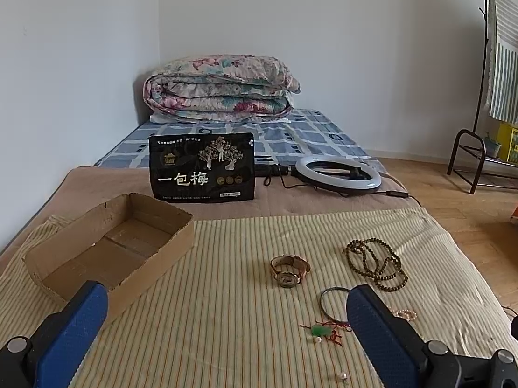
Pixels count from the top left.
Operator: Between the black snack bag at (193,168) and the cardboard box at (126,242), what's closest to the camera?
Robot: The cardboard box is in front.
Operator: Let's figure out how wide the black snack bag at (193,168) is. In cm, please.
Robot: My estimate is 15.2 cm.
